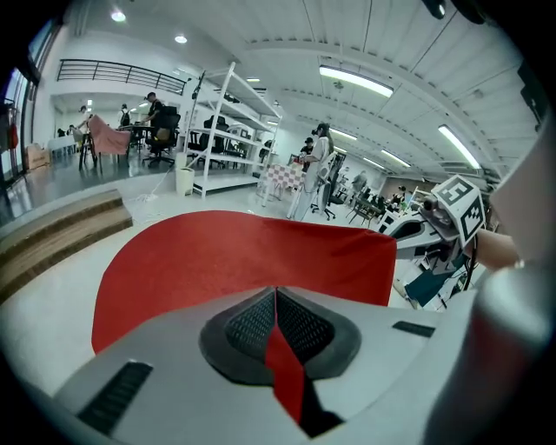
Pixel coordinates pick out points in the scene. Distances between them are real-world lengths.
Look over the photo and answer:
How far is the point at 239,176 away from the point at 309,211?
180.7cm

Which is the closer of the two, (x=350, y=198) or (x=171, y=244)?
(x=171, y=244)

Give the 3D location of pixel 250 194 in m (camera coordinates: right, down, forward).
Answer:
(-0.454, -0.624, 2.612)

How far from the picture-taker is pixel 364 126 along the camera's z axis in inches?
116.35

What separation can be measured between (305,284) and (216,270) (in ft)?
0.56

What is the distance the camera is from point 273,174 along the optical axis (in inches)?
76.94

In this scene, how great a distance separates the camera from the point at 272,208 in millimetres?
2316

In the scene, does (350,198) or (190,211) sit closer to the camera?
(190,211)

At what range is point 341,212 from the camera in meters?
3.74

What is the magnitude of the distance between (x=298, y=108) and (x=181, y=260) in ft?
17.41

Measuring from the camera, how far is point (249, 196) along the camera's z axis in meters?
2.46

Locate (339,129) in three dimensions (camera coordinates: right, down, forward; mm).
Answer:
(2472, -3567, 3920)

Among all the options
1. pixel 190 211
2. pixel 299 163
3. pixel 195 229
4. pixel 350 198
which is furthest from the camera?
pixel 350 198

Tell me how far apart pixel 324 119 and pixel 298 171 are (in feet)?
12.48

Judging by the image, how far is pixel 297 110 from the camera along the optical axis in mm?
3742

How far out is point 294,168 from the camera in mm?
1970

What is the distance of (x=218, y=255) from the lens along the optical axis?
24.0cm
